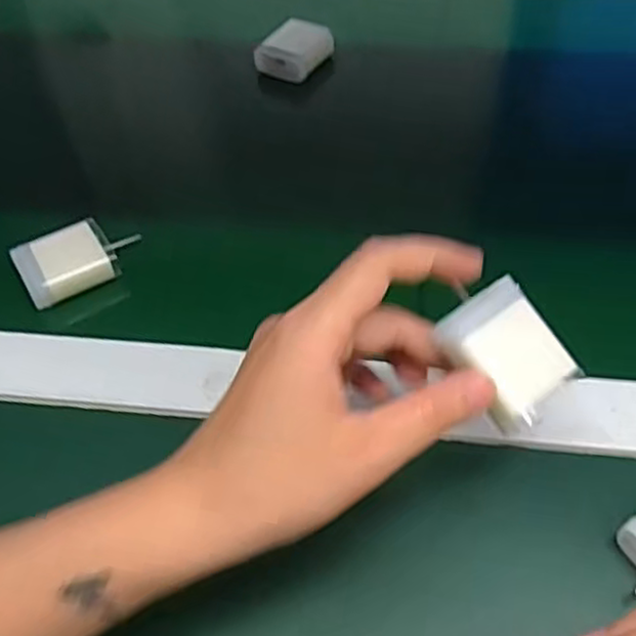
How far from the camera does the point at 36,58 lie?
1.753m

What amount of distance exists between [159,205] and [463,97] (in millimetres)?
1008

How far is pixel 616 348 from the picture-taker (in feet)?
8.947

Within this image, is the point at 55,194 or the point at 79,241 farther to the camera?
the point at 55,194

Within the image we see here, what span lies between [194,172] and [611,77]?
124.5 cm

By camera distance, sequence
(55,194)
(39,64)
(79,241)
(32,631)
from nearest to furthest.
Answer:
1. (32,631)
2. (79,241)
3. (39,64)
4. (55,194)

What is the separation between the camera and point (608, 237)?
2.495 meters

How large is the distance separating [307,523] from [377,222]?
2367 millimetres

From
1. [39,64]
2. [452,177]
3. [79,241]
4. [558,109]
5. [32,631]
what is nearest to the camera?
[32,631]

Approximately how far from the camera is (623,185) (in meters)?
2.347

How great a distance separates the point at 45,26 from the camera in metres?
1.716

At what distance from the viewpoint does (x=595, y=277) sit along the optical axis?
2.617m

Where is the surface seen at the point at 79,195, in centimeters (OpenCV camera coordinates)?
(-63.9, -32.9, 196.7)

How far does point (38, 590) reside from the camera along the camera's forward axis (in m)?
0.236

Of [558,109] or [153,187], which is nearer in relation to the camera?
[153,187]

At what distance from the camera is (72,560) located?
0.790 feet

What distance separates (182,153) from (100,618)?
1.921 meters

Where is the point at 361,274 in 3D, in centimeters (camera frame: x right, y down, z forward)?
(1.5, -1.5, 26.3)

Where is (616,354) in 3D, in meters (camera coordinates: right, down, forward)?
(1.104, 0.137, 2.719)

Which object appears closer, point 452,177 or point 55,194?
point 55,194

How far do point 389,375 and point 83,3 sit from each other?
170.3cm

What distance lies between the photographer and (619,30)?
2.034m

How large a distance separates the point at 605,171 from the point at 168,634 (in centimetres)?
235.0
